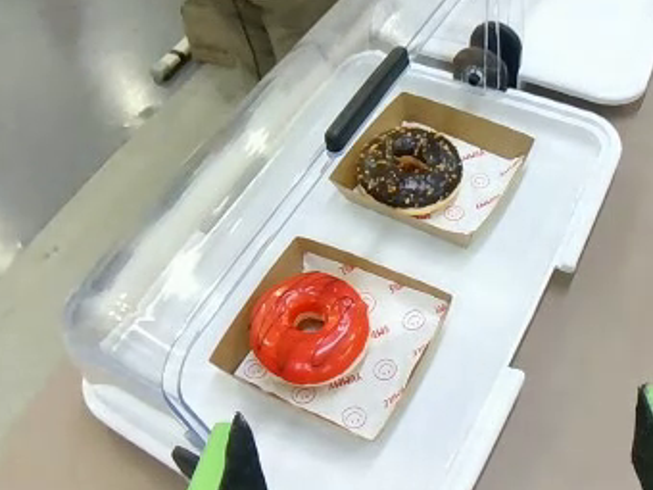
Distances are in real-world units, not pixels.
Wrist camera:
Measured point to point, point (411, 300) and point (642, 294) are 19 cm apart.
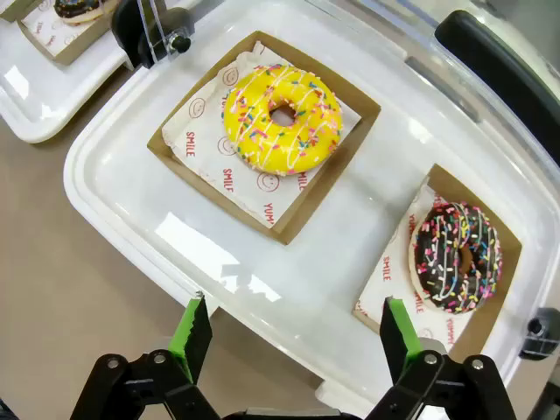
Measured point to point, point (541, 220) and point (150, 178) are 41 cm apart.
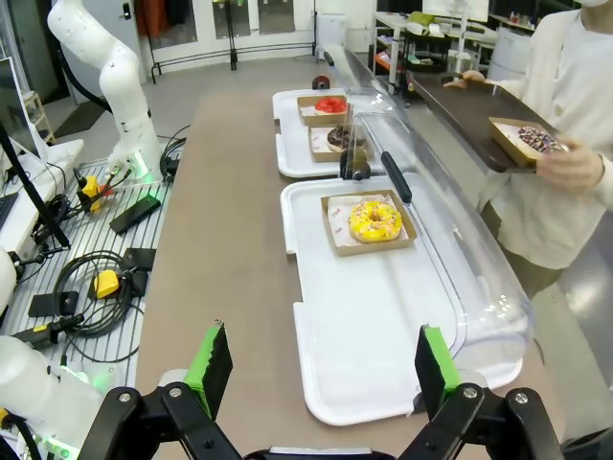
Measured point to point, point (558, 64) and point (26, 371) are 104 cm apart.
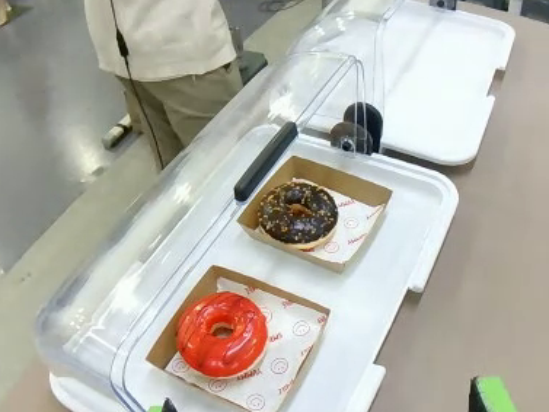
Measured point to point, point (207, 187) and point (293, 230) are 16 cm apart.
